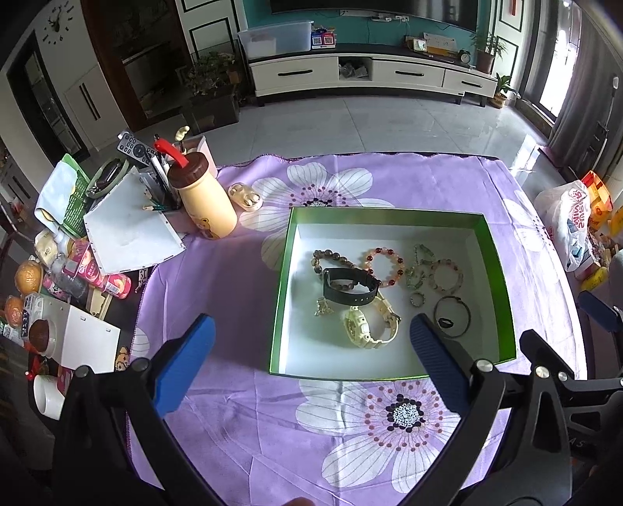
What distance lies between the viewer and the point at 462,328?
265 mm

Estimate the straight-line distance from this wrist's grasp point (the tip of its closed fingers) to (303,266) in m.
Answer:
0.211

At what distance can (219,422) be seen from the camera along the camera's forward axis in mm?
229

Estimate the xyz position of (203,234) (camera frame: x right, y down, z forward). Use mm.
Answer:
(-190, -21, 390)

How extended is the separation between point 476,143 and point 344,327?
5.299 ft

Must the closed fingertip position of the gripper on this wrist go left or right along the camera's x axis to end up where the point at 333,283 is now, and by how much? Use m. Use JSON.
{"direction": "right", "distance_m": 0.029}

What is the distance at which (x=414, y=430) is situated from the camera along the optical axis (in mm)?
208

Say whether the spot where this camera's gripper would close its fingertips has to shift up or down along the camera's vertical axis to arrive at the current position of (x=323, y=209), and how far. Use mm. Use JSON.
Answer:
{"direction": "up", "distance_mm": 83}

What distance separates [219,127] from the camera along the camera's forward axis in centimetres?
146.1

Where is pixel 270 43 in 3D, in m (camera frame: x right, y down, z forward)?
(-0.268, -1.341, 1.139)

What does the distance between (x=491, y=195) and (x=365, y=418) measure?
18.46 inches

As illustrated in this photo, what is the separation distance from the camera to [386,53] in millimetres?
1193

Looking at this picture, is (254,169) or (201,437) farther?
(254,169)

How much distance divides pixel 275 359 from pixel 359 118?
151.1cm

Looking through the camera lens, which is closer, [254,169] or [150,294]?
[150,294]

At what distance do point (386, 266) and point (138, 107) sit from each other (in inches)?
109.80

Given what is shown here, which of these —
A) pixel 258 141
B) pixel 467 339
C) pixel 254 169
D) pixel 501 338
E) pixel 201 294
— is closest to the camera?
pixel 501 338

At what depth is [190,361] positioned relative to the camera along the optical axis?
0.274ft

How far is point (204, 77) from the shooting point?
129.6cm

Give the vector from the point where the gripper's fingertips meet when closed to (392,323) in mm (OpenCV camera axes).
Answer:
(100, 60, 143)

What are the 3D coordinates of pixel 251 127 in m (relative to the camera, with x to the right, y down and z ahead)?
(-0.396, -0.789, 1.408)

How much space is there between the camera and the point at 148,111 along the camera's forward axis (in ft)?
6.431

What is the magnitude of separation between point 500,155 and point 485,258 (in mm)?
1506

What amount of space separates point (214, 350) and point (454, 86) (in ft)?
7.223

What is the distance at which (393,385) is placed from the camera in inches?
9.60

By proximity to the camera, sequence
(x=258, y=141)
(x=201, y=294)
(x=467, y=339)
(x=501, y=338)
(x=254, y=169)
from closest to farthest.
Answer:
(x=501, y=338)
(x=467, y=339)
(x=201, y=294)
(x=254, y=169)
(x=258, y=141)

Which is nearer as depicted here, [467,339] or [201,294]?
[467,339]
